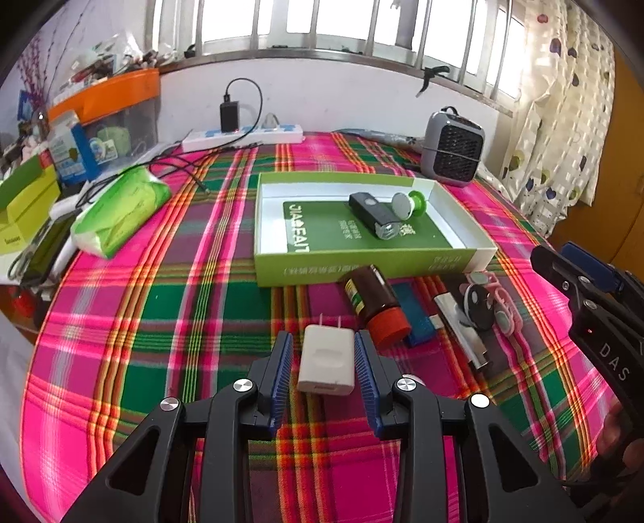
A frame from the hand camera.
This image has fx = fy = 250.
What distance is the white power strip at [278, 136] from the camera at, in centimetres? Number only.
43.8
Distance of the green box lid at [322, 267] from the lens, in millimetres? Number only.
187
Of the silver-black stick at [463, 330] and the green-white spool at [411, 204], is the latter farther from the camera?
yep
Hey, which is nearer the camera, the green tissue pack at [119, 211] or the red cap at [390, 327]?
red cap
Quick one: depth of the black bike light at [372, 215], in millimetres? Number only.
242
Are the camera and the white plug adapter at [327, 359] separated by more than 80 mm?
yep
